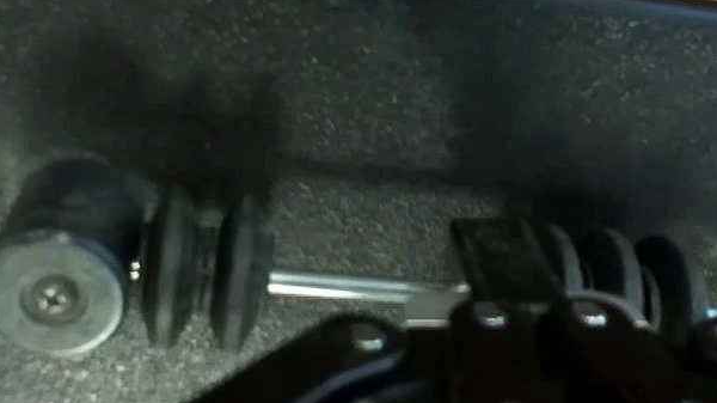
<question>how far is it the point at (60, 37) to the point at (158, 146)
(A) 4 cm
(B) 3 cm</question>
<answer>(B)</answer>
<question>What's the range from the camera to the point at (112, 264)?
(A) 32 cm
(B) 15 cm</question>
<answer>(B)</answer>
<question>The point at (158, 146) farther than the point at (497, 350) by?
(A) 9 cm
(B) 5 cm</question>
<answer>(B)</answer>
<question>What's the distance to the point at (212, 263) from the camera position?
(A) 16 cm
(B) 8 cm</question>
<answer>(A)</answer>
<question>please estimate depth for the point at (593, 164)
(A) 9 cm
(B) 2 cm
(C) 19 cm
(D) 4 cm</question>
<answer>(C)</answer>
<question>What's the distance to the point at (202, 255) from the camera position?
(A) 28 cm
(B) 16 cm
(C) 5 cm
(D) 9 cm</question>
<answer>(B)</answer>
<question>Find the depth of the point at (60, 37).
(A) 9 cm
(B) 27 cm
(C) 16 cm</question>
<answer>(C)</answer>
